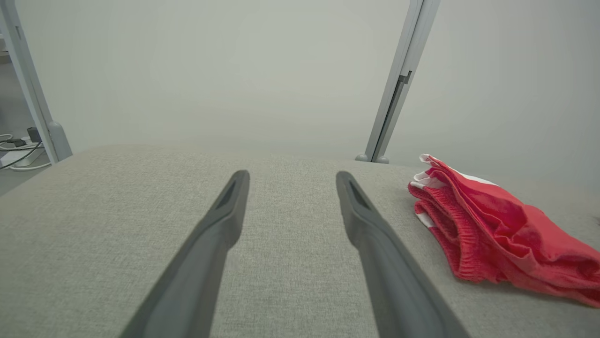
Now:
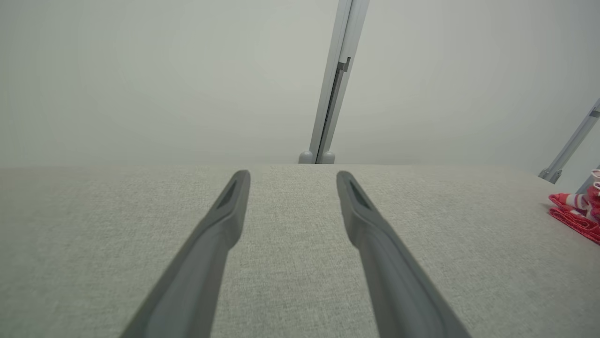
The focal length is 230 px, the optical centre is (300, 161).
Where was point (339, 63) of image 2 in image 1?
[400, 75]
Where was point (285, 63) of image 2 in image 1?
[351, 75]
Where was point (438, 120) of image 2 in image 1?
[498, 133]
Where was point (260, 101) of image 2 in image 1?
[327, 106]
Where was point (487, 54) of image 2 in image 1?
[554, 70]
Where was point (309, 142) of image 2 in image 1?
[366, 144]
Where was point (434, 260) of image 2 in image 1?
hidden
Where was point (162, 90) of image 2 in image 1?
[250, 95]
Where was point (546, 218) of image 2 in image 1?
[592, 227]
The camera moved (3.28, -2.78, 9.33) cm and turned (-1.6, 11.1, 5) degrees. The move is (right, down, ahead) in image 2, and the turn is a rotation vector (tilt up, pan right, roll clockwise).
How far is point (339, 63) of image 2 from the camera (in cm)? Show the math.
Match in image 1: (400, 75)
Lens distortion: small
Without the rotation = (400, 75) rotated by (1.6, -11.1, -5) degrees = (344, 67)
Parallax in x = 344 - 339 = 5 px, too small to triangulate
Depth ≈ 58.1 cm
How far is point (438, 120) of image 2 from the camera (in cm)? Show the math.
Match in image 1: (498, 133)
Lens distortion: small
Without the rotation = (498, 133) rotated by (1.6, -11.1, -5) degrees = (429, 117)
Parallax in x = 429 - 438 = -9 px, too small to triangulate
Depth ≈ 71.5 cm
